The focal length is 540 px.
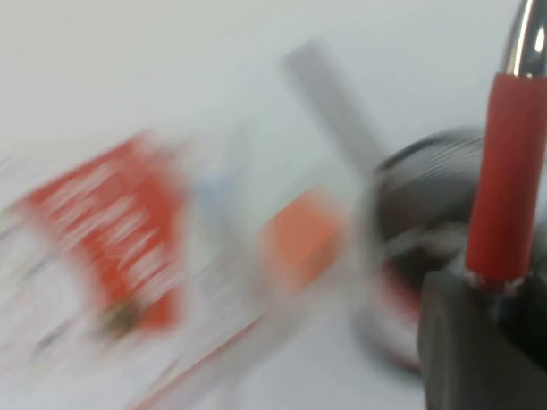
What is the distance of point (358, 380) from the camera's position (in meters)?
0.314

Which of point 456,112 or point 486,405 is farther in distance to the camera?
point 456,112

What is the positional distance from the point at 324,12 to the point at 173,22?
0.504 feet

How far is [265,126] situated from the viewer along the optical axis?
452 mm

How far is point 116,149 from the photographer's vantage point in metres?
0.453

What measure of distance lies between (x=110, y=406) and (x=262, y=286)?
116 mm

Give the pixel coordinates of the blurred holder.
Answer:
(413, 179)

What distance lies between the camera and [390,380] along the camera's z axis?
310 millimetres

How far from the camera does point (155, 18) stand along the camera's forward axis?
0.566 m

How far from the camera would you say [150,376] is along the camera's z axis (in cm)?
32.5

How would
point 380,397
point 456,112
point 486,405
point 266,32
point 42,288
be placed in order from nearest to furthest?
point 486,405
point 380,397
point 42,288
point 456,112
point 266,32

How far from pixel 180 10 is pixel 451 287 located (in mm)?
532

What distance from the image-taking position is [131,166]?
43.8cm

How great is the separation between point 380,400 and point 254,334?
0.275 feet

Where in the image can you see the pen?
[512, 171]

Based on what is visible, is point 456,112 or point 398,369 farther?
point 456,112

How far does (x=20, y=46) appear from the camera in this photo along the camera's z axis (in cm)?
56.3

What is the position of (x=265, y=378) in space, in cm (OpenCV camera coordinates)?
(-0.5, 10.3, 31.9)

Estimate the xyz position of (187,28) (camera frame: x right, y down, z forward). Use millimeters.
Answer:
(-87, -179, 549)
